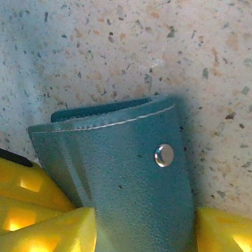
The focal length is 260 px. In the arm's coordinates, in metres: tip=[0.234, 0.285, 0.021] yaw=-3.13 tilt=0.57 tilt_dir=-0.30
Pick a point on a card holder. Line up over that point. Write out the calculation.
Card holder: at (120, 162)
Spot straight below the gripper: (144, 219)
Gap right in the picture ≈ -0.001 m
Gap up in the picture ≈ 0.028 m
Picture right, in the arm's axes = (cos(yaw), sin(yaw)) = (cos(-3.13), sin(-3.13)) = (-1.000, -0.012)
Picture up, in the arm's axes = (-sin(yaw), cos(yaw)) = (0.012, -1.000)
Move = gap right · picture right + gap up · picture up = -0.001 · (-1.000, -0.012) + 0.028 · (0.012, -1.000) = (0.001, -0.028) m
New position = tip + move = (0.234, 0.285) + (0.001, -0.028) = (0.235, 0.257) m
Distance to move = √(0.001² + (-0.028)²) = 0.028 m
Already lined up (within 0.02 m)? 0.028 ≥ 0.02, so no
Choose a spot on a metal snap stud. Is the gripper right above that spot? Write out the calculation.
Metal snap stud: at (163, 154)
Spot straight below the gripper: (144, 219)
Gap right in the picture ≈ 0.009 m
Gap up in the picture ≈ 0.030 m
Picture right, in the arm's axes = (cos(yaw), sin(yaw)) = (cos(-3.13), sin(-3.13)) = (-1.000, -0.012)
Picture up, in the arm's axes = (-sin(yaw), cos(yaw)) = (0.012, -1.000)
Move = gap right · picture right + gap up · picture up = 0.009 · (-1.000, -0.012) + 0.030 · (0.012, -1.000) = (-0.009, -0.030) m
New position = tip + move = (0.234, 0.285) + (-0.009, -0.030) = (0.225, 0.255) m
Distance to move = √((-0.009)² + (-0.030)²) = 0.031 m
Lined up (within 0.02 m)? 0.031 ≥ 0.02, so no
